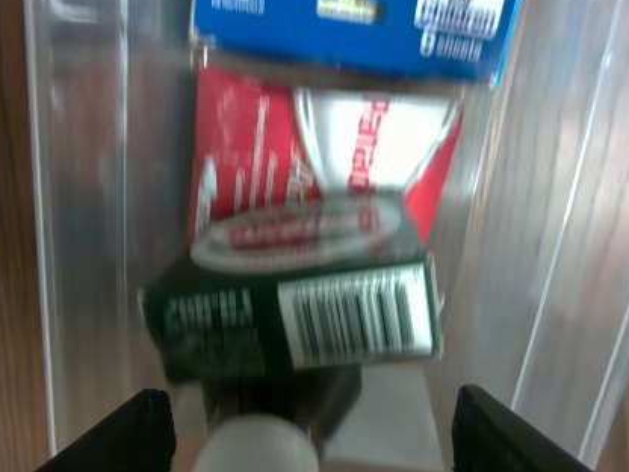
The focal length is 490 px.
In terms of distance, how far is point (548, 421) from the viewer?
0.727 ft

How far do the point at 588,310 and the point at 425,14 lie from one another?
14.0 cm

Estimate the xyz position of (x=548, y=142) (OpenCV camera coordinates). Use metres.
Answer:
(0.090, -0.036, 0.191)

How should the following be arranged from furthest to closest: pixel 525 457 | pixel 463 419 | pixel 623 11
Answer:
1. pixel 623 11
2. pixel 463 419
3. pixel 525 457

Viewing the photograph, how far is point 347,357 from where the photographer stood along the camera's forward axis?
10.5 centimetres

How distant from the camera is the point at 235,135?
15.5 cm

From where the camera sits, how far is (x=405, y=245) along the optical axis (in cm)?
10.5

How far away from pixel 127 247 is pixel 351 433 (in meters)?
0.12

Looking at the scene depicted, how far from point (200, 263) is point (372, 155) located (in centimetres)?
6.8

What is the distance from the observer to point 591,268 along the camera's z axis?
20.3 cm

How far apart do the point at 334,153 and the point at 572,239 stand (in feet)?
0.36

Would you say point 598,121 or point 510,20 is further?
point 598,121

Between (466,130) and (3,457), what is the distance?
0.27 meters

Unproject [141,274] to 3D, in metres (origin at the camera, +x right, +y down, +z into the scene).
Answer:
(-0.077, 0.017, 0.214)

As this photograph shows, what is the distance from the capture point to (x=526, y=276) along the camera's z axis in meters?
0.20

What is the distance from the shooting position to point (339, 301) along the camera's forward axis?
101mm

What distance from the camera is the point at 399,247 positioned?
104 mm

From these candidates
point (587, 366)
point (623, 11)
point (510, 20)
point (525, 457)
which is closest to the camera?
point (525, 457)

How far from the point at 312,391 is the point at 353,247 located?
39mm

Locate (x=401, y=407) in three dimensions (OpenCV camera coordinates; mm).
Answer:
(31, 62, 178)

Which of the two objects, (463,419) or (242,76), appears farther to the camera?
(242,76)

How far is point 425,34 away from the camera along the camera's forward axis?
153 mm

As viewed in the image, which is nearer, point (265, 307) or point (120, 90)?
point (265, 307)
